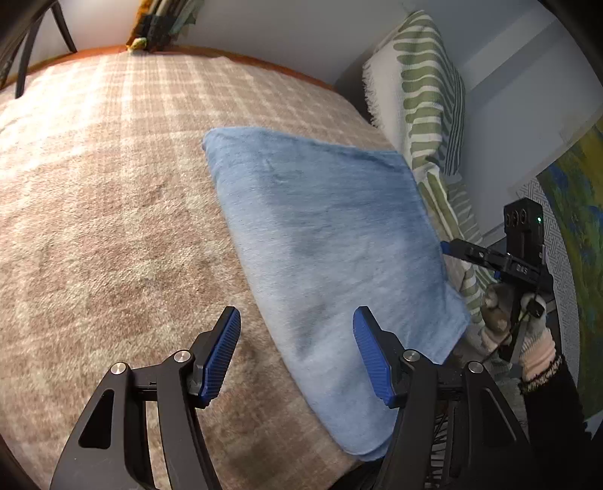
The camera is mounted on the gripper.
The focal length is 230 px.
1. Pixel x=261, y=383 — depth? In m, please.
0.113 m
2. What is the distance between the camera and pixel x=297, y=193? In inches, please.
6.2 in
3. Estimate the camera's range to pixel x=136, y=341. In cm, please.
8.8 cm
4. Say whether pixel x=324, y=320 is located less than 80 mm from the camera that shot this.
nope
